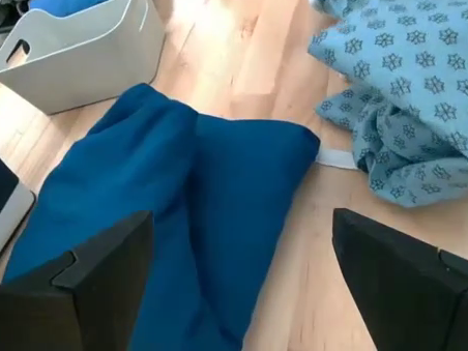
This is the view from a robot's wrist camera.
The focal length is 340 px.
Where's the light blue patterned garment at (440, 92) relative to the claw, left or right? Hmm, right.
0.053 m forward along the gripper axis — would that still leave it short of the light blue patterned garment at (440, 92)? Yes
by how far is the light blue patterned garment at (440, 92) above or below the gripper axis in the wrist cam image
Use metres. Just 0.034 m up.
